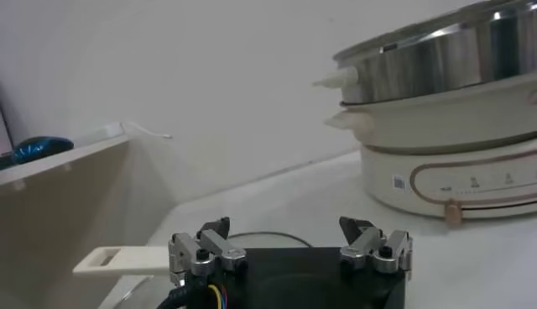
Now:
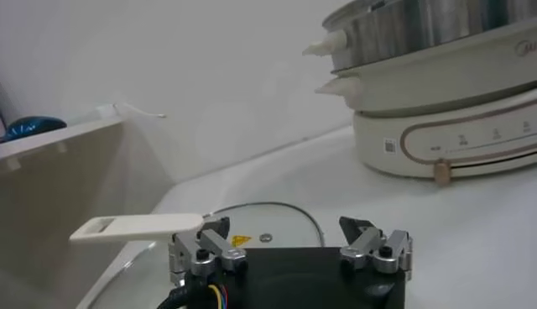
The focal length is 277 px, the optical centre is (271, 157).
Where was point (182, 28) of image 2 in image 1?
[192, 52]
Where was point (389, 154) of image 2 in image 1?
[398, 191]
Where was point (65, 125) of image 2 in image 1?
[72, 146]
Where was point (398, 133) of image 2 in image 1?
[408, 171]
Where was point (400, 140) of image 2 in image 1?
[410, 178]
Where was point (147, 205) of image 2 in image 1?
[148, 227]
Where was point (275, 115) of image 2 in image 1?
[281, 139]
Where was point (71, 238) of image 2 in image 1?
[74, 271]
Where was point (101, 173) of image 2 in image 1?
[104, 191]
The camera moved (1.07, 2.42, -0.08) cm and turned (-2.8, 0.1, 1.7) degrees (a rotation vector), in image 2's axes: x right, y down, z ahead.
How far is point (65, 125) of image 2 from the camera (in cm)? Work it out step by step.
In image 1: (72, 146)
Lens distortion: small
With the camera's turn undone = (72, 146) rotated by (2.8, -0.1, -1.7) degrees = (70, 138)
Disparity in y = 138 - 125 = 13 px
Pixels from centre = 138 - 157 = -19 px
Depth = (focal length × move down - pixels from centre × move ahead) / disparity = (277 × 2.42 - (-19) × (-0.08)) / 13 = (670.34 - 1.52) / 13 = 668.82 / 13 = 51.4 cm
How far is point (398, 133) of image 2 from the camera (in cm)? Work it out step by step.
In image 1: (408, 171)
Lens distortion: small
With the camera's turn undone = (408, 171) rotated by (2.8, -0.1, -1.7) degrees = (407, 153)
Disparity in y = 153 - 133 = 20 px
Pixels from centre = 153 - 157 = -4 px
Depth = (focal length × move down - pixels from centre × move ahead) / disparity = (277 × 2.42 - (-4) × (-0.08)) / 20 = (670.34 - 0.32) / 20 = 670.02 / 20 = 33.5 cm
